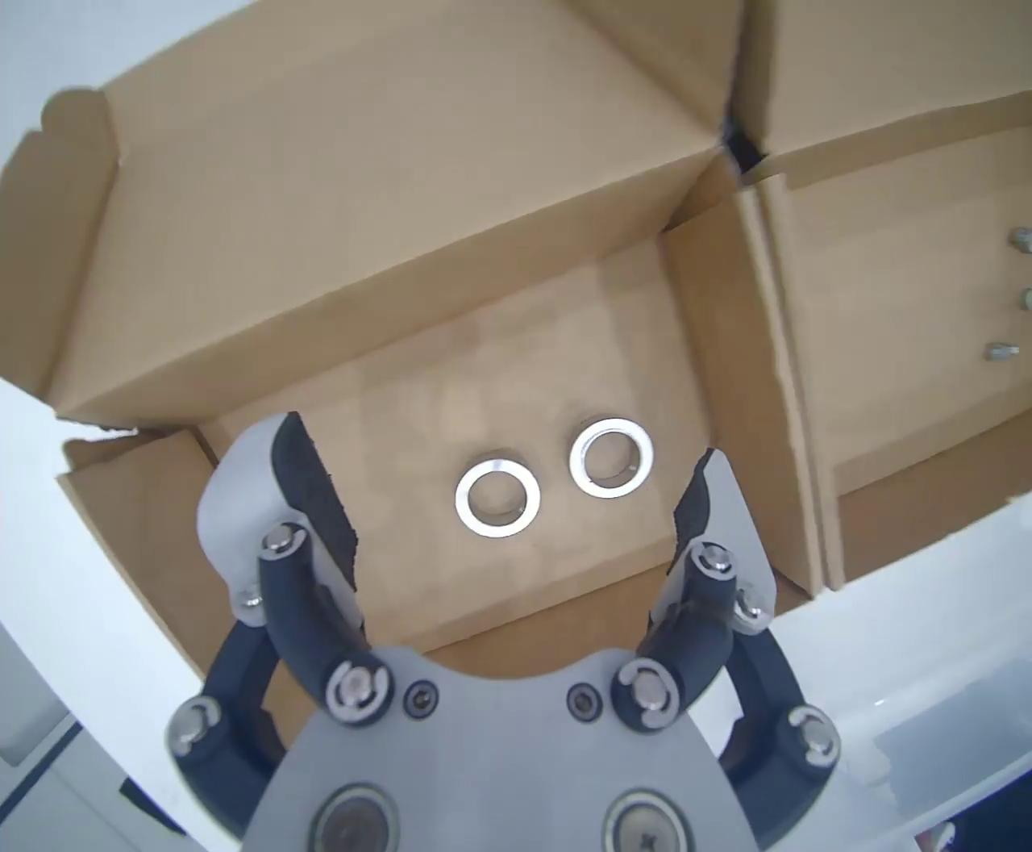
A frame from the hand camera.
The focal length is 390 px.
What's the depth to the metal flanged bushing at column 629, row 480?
Around 232 mm.
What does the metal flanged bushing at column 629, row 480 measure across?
Roughly 51 mm.
